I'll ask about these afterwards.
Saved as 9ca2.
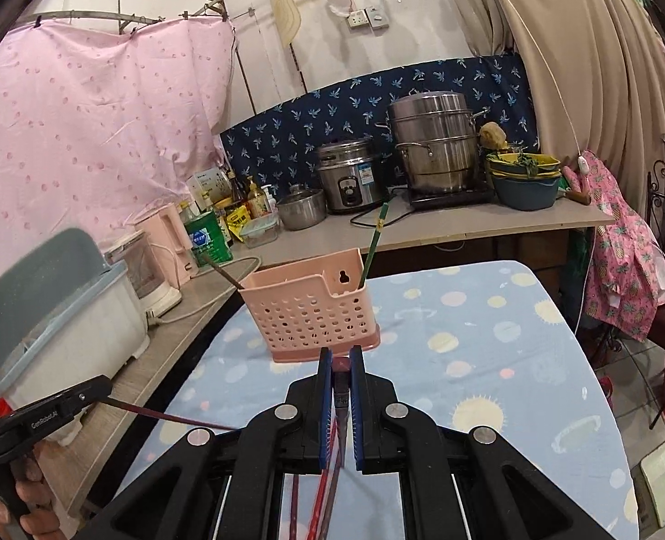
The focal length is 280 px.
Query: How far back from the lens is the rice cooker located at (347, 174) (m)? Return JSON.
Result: {"estimate_m": 0.934}
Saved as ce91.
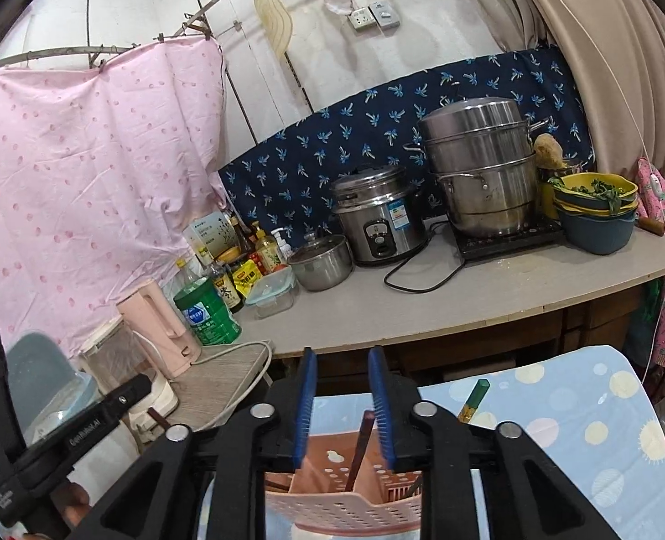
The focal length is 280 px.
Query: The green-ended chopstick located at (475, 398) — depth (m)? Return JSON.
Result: {"estimate_m": 0.141}
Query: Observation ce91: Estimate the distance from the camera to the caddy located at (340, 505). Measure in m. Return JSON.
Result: {"estimate_m": 0.178}
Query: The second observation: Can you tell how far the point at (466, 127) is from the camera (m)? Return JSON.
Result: {"estimate_m": 0.495}
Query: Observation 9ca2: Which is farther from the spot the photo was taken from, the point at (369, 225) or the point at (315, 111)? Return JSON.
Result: {"estimate": "point at (315, 111)"}
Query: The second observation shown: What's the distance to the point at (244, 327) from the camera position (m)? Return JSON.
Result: {"estimate_m": 0.792}
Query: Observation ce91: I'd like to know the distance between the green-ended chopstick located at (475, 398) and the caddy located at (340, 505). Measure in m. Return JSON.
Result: {"estimate_m": 0.151}
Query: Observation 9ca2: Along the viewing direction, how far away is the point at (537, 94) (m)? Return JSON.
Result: {"estimate_m": 0.706}
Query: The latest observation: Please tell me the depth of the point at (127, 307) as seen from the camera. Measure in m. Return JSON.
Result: {"estimate_m": 0.538}
